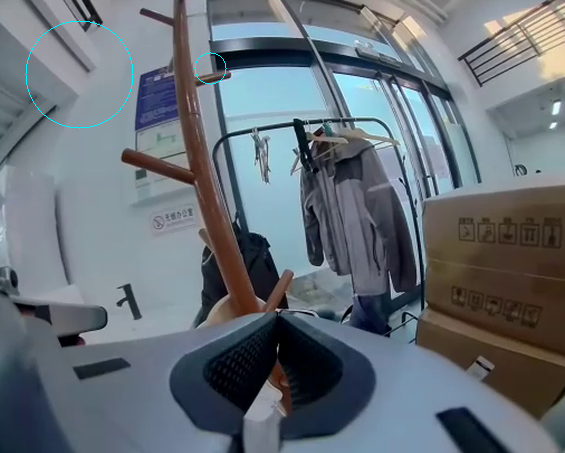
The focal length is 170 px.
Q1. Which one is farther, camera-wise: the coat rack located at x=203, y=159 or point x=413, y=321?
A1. point x=413, y=321

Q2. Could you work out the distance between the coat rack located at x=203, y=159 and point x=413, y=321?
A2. about 174.5 centimetres

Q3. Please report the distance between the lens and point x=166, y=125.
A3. about 67.3 centimetres

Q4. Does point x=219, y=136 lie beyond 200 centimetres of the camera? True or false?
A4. false

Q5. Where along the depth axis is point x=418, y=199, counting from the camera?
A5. about 136.5 centimetres

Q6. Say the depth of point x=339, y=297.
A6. about 133.9 centimetres

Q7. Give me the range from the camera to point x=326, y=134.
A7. about 68.5 centimetres

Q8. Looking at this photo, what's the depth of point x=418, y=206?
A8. about 136.9 centimetres

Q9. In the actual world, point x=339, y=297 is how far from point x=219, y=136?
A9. about 143.8 centimetres

